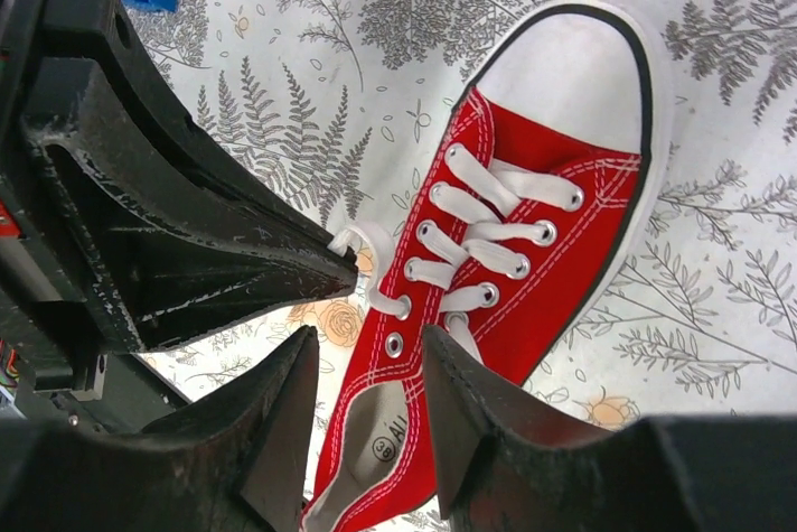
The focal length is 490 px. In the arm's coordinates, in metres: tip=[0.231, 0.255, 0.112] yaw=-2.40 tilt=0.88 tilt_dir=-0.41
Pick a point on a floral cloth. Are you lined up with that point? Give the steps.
Floral cloth: at (316, 83)
Going straight down, the gripper lands at: (420, 312)
Error right in the image ≈ -0.086 m
Error up in the image ≈ 0.114 m
Image right, in the arm's axes = (cos(yaw), sin(yaw)) = (cos(-2.40), sin(-2.40)) = (-0.737, -0.675)
Image up, in the arm's axes = (-sin(yaw), cos(yaw)) = (0.675, -0.737)
Move = error right * image right + error up * image up = -0.086 * (-0.737, -0.675) + 0.114 * (0.675, -0.737) = (0.140, -0.026) m
Goal = tip + move = (0.231, 0.255) + (0.140, -0.026) = (0.371, 0.229) m
Distance to move = sqrt(0.140^2 + (-0.026)^2) = 0.142 m
Lined up (within 0.02 m)? 0.142 >= 0.02, so no
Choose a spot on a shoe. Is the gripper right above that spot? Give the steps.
Shoe: at (536, 196)
Going straight down, the gripper lands at: (420, 312)
Error right in the image ≈ 0.040 m
Error up in the image ≈ 0.045 m
Image right, in the arm's axes = (cos(yaw), sin(yaw)) = (cos(-2.40), sin(-2.40)) = (-0.737, -0.675)
Image up, in the arm's axes = (-sin(yaw), cos(yaw)) = (0.675, -0.737)
Move = error right * image right + error up * image up = 0.040 * (-0.737, -0.675) + 0.045 * (0.675, -0.737) = (0.001, -0.060) m
Goal = tip + move = (0.231, 0.255) + (0.001, -0.060) = (0.232, 0.195) m
Distance to move = sqrt(0.001^2 + (-0.060)^2) = 0.060 m
Lined up (within 0.02 m)? 0.060 >= 0.02, so no
